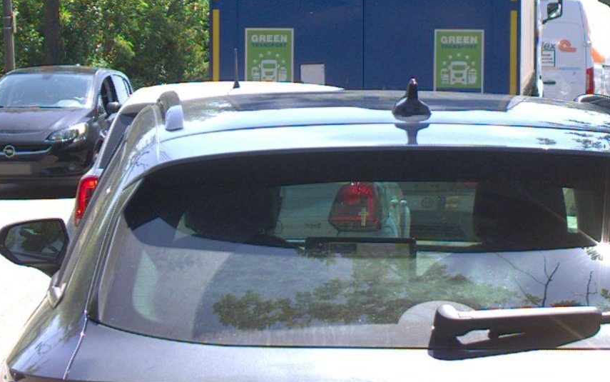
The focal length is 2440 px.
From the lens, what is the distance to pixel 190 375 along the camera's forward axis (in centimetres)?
399

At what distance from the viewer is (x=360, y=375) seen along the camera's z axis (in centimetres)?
401

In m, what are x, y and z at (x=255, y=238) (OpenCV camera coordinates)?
(-0.09, 0.08, 4.35)

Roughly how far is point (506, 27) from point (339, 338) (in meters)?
15.9

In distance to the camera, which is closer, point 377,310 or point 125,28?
point 377,310

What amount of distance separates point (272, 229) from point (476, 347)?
20.6 inches

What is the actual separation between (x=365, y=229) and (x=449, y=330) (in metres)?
0.27

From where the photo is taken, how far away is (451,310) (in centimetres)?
414

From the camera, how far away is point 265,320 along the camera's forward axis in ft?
13.4

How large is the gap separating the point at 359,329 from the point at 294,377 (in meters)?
0.17

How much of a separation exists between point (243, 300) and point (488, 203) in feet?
1.65

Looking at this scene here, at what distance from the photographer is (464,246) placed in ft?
14.1

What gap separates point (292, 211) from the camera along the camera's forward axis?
4.40 m

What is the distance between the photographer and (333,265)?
423cm

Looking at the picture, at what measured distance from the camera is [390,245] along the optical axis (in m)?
4.25

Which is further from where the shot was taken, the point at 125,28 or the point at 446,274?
the point at 125,28

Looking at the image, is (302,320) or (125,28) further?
(125,28)

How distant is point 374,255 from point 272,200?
30 cm

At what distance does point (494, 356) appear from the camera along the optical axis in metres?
4.04

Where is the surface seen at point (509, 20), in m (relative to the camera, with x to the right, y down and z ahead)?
(1.65, -1.37, 19.79)

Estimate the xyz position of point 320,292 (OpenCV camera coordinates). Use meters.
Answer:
(0.03, 0.17, 4.13)
